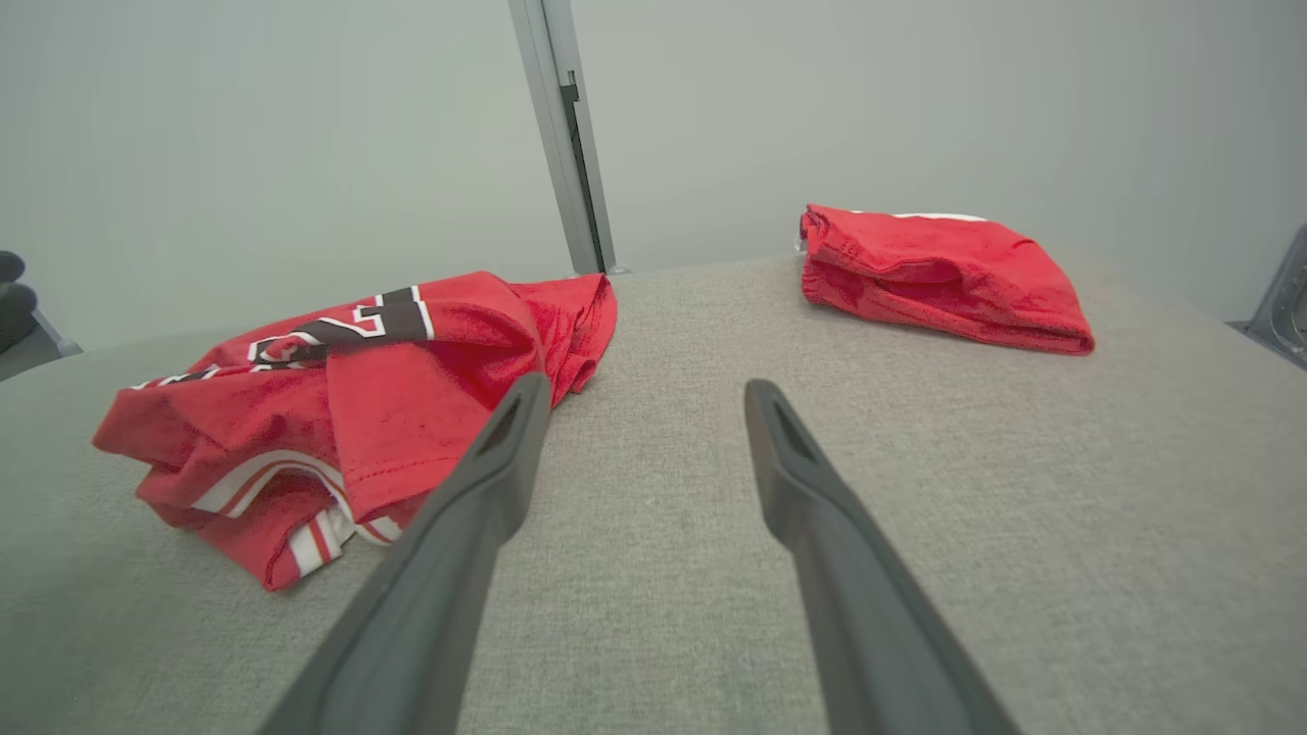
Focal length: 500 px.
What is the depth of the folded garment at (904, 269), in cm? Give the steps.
Physical size ≈ 14.2 cm
Opposite edges: (806, 256), (1076, 294)
Size in the image = √((1076 − 806)² + (294 − 256)²) = 273 px
Depth = focal length × physical size / size in the image = 500 × 14.2 / 273 = 26.0 cm
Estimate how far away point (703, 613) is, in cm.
16.9
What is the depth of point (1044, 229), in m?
0.659
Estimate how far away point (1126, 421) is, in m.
0.213
